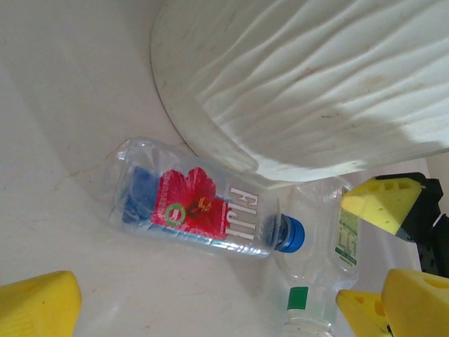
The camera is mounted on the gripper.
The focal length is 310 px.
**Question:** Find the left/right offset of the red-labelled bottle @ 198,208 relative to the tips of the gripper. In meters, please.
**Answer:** 0.018 meters left

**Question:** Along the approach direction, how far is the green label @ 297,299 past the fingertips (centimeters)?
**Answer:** about 11.1 centimeters

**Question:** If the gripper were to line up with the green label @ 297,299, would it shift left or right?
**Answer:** right

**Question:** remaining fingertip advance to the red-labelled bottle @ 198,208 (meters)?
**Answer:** about 0.086 meters

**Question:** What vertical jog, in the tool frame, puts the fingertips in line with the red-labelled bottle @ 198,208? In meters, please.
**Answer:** 0.026 meters down

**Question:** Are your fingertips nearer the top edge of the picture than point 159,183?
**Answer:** no

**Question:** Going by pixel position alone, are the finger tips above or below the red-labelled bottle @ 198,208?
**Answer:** below

